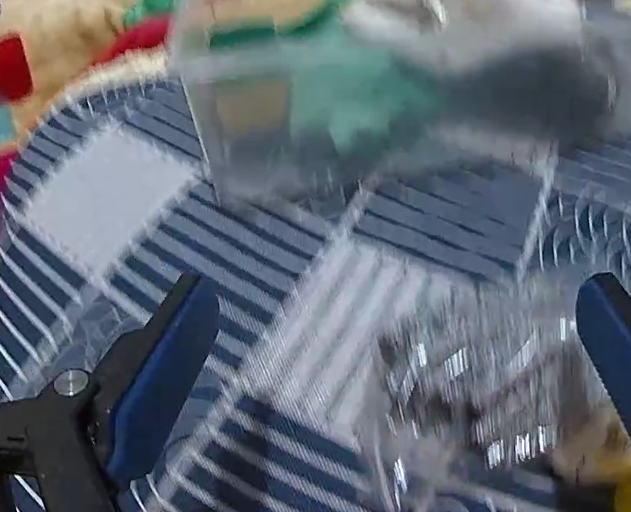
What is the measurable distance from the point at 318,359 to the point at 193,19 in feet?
0.486

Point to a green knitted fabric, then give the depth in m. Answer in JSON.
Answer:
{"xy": [365, 107], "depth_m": 0.184}

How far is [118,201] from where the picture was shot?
0.728 feet

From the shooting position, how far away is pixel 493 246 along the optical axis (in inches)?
7.79

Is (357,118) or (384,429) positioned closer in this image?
(384,429)

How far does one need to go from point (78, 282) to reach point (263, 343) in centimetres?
8.5

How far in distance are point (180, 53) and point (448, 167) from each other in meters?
0.130

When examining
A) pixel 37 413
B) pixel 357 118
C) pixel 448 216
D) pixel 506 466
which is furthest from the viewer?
pixel 448 216

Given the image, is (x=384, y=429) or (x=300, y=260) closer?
(x=384, y=429)

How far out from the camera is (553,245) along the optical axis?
195 millimetres

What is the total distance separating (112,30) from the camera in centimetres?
51.2

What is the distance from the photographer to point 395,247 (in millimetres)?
201

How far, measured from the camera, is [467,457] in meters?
0.152

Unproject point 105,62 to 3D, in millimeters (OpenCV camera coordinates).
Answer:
(-210, -173, 430)

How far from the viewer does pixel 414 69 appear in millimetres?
172

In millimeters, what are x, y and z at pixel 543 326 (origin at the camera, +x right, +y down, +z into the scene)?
(67, 24, 140)

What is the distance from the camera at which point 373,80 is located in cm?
17.3

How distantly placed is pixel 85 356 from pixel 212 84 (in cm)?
11.4
